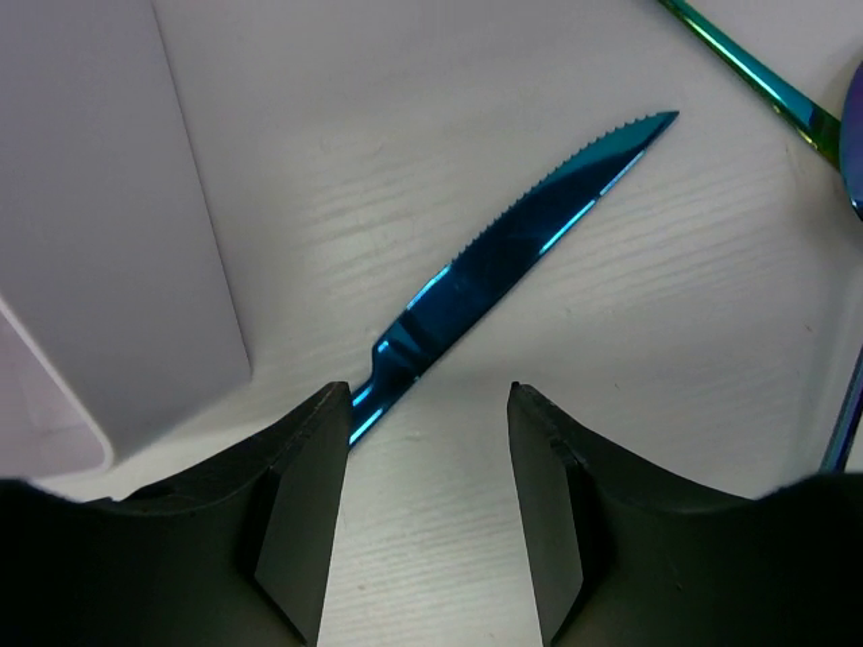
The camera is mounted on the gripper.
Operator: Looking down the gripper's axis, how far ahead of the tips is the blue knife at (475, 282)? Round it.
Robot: Around 0.04 meters.
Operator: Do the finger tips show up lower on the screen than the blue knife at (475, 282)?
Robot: Yes.
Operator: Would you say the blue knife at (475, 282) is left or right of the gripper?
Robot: Right.
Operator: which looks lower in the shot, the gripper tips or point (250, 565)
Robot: Point (250, 565).
